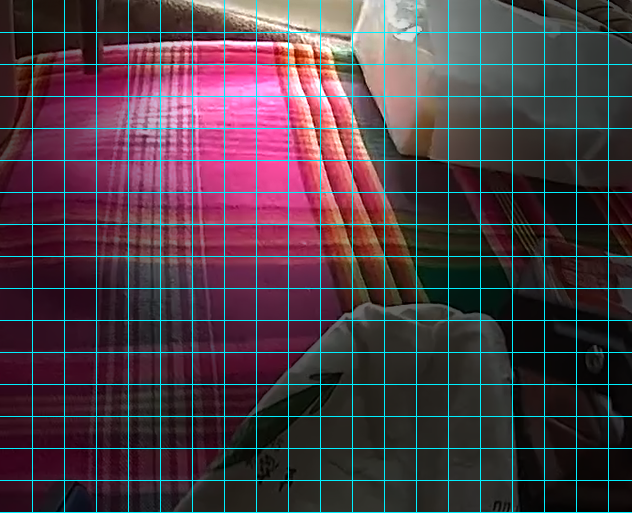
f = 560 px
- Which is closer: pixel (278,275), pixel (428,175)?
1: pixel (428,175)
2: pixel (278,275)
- 2
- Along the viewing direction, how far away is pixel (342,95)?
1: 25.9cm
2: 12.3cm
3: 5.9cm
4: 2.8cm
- 1
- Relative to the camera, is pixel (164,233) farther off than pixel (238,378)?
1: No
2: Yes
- 2
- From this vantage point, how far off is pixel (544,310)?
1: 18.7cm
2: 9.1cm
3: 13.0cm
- 3
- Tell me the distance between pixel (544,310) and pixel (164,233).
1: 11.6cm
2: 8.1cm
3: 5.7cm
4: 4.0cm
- 1
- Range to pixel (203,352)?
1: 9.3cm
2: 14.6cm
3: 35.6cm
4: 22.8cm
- 2
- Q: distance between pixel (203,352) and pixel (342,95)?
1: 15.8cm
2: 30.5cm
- 1
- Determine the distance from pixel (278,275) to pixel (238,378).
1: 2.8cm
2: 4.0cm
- 2
